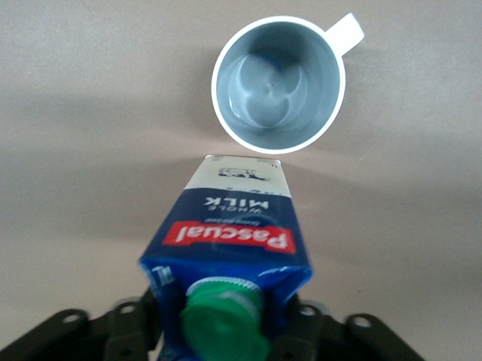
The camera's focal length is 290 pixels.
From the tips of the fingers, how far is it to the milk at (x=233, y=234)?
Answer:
about 5.2 centimetres
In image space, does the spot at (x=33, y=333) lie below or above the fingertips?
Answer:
below
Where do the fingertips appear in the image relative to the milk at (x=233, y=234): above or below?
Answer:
below
